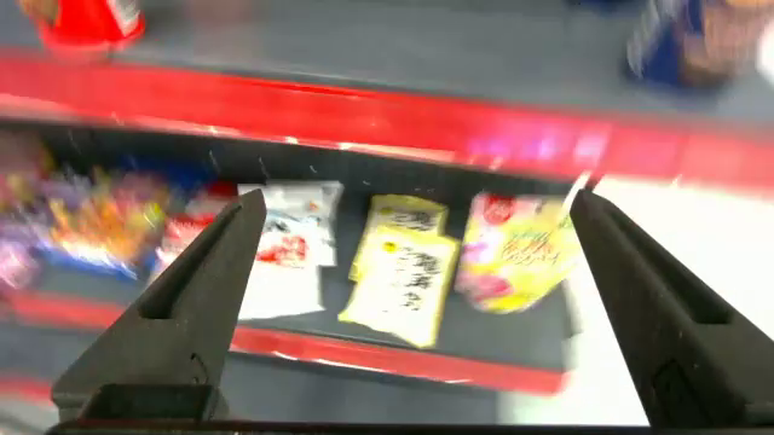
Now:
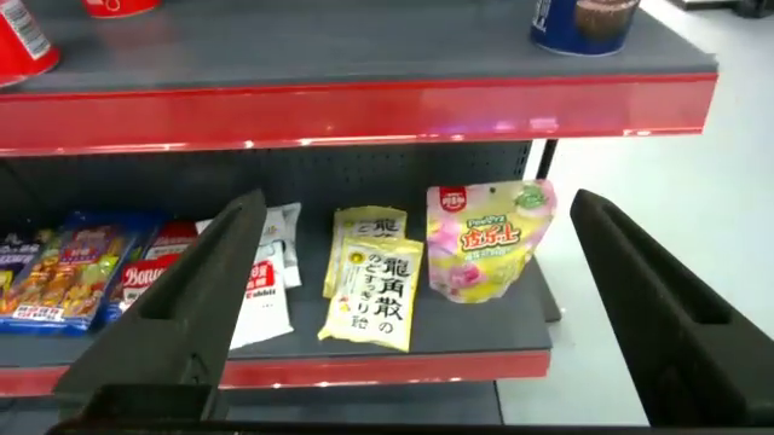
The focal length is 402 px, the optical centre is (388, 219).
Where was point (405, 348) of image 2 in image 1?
[423, 344]
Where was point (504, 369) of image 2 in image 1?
[514, 380]
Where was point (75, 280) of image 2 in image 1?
[120, 220]
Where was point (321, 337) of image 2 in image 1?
[341, 319]
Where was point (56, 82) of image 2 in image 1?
[136, 53]
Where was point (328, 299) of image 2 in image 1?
[354, 283]
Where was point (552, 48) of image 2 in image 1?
[642, 85]
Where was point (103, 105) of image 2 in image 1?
[177, 83]
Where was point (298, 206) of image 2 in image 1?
[337, 185]
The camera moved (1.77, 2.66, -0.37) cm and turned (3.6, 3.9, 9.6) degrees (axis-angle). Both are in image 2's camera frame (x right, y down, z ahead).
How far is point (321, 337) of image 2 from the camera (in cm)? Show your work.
Same point in image 1: (341, 319)
Lens distortion: small
With the camera's turn undone = (341, 319) rotated by (-3.6, -3.9, -9.6) degrees = (332, 356)
Disparity in y = 356 - 337 = 19 px
Pixels from centre = 356 - 219 = 137 px
Depth = (focal length * move down - pixels from centre * move ahead) / disparity = (402 * 2.66 - 137 * (-0.37)) / 19 = (1069.32 - (-50.69)) / 19 = 1120.01 / 19 = 58.9 cm
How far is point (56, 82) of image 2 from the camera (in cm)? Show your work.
Same point in image 1: (136, 53)
Lens distortion: small
With the camera's turn undone = (136, 53) rotated by (-3.6, -3.9, -9.6) degrees = (79, 122)
Disparity in y = 122 - 82 = 40 px
Pixels from centre = 122 - 219 = -97 px
Depth = (focal length * move down - pixels from centre * move ahead) / disparity = (402 * 2.66 - (-97) * (-0.37)) / 40 = (1069.32 - 35.89) / 40 = 1033.43 / 40 = 25.8 cm
